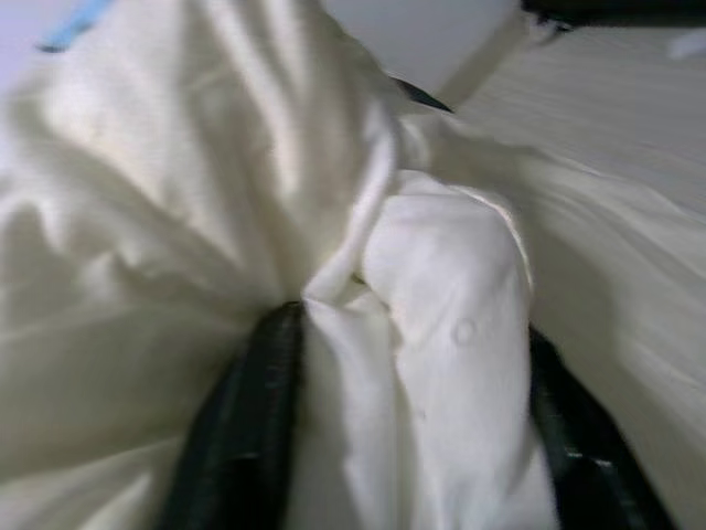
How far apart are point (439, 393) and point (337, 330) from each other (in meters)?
0.028

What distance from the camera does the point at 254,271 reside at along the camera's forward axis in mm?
105

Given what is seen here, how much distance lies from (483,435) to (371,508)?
2.3cm

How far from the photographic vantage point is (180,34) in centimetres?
9.9

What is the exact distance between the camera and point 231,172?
0.329 ft

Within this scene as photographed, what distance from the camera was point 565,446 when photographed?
0.216ft

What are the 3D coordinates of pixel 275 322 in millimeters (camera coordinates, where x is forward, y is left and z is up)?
(97, 17, -14)

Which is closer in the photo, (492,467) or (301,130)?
(492,467)

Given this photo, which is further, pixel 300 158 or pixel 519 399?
pixel 300 158

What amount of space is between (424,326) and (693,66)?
1027 mm

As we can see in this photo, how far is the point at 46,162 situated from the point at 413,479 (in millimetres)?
97

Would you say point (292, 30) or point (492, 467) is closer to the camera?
point (492, 467)

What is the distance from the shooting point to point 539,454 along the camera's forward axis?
2.70 inches

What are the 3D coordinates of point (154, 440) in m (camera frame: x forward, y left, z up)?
(0.076, 0.034, -0.031)

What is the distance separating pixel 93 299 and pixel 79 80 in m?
0.053

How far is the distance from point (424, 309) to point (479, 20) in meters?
1.194

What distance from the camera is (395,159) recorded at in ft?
0.369

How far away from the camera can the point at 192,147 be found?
94 millimetres

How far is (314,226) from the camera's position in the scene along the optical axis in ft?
0.362

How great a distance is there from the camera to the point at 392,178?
110 millimetres

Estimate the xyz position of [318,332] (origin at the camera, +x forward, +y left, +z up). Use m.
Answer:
(0.098, 0.007, -0.016)
